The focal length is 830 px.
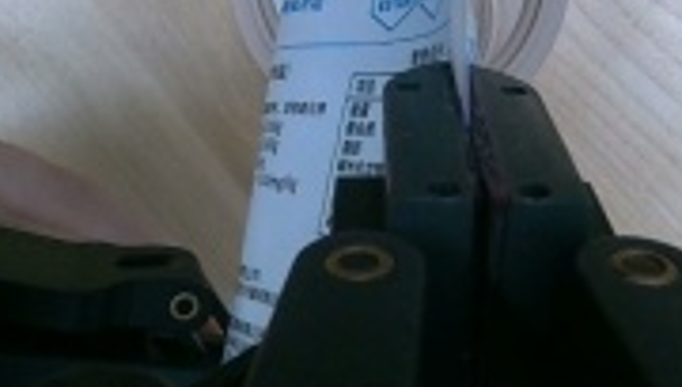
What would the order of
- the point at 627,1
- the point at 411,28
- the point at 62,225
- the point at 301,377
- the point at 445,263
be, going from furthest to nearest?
the point at 627,1 → the point at 62,225 → the point at 411,28 → the point at 445,263 → the point at 301,377

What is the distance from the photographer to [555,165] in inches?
3.47

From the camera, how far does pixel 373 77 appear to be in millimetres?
145

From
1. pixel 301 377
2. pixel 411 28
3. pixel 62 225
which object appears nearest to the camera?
pixel 301 377

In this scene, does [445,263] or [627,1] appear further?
[627,1]

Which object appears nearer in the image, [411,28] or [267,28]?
[411,28]

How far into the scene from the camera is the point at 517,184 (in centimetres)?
8.5

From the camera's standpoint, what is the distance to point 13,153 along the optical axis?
182 mm

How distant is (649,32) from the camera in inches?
10.87

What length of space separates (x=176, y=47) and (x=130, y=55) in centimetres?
1.5

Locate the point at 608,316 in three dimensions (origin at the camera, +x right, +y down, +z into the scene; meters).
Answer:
(0.022, 0.010, 0.068)

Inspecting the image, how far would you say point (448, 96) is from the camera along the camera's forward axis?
116 mm

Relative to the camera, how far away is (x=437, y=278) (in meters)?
0.085

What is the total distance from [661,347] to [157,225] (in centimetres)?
23.9

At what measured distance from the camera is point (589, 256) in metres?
0.076

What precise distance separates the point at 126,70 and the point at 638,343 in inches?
9.49

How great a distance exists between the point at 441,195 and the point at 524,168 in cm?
1.1

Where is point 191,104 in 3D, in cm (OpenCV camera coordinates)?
(-5.0, -3.1, 28.1)

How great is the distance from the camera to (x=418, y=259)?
0.250 feet

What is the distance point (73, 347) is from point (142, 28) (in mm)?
157

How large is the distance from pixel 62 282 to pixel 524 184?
0.087 meters

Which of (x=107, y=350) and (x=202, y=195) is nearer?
(x=107, y=350)

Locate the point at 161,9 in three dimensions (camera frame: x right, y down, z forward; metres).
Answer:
(-0.061, -0.062, 0.277)
